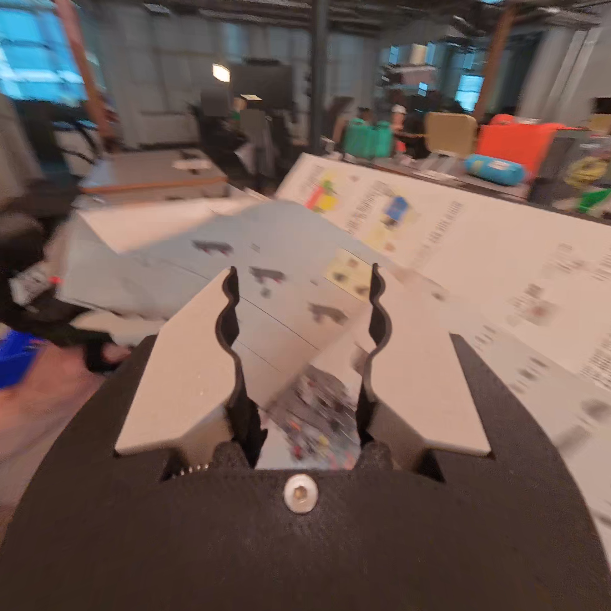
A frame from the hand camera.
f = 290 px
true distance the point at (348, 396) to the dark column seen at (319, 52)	93 cm
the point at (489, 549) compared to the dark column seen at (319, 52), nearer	The point at (489, 549)
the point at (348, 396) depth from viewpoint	22 cm
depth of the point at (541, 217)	23 cm
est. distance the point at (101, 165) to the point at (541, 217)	256 cm
